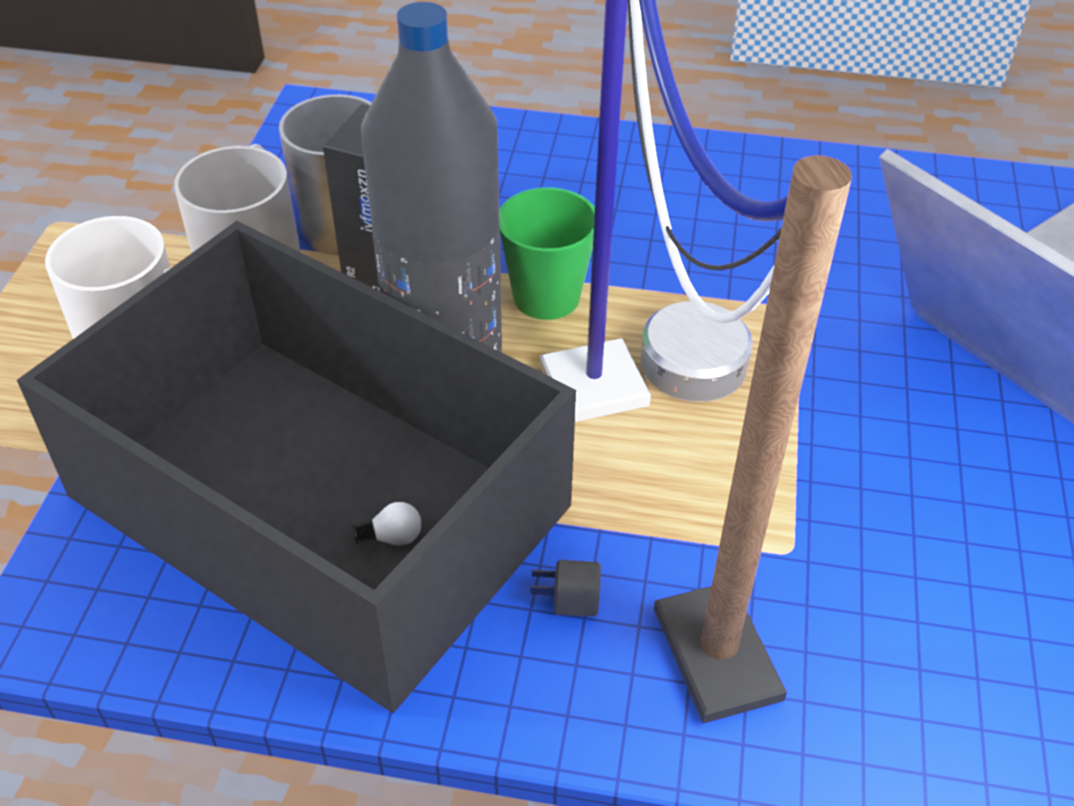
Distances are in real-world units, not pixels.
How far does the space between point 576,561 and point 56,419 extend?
1.142 ft

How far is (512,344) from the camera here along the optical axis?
3.200ft

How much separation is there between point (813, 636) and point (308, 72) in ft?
7.864

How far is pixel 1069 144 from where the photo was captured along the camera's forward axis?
269.8 cm

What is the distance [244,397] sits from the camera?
92.9 cm

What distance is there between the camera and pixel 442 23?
0.717 m

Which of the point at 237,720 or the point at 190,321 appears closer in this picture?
the point at 237,720

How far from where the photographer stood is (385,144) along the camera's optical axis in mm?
752

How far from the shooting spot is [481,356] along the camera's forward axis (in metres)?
0.802

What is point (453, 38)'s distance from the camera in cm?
298.8

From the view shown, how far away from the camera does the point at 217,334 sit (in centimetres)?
91.6

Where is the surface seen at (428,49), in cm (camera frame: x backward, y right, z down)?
(-72.3, -6.5, -21.1)

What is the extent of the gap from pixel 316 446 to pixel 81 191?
1904 mm

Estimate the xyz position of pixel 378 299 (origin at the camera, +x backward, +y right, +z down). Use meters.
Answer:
(-0.833, -0.109, -0.071)

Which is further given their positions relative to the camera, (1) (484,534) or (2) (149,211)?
(2) (149,211)

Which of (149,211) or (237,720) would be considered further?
(149,211)

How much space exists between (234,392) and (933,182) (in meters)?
0.531
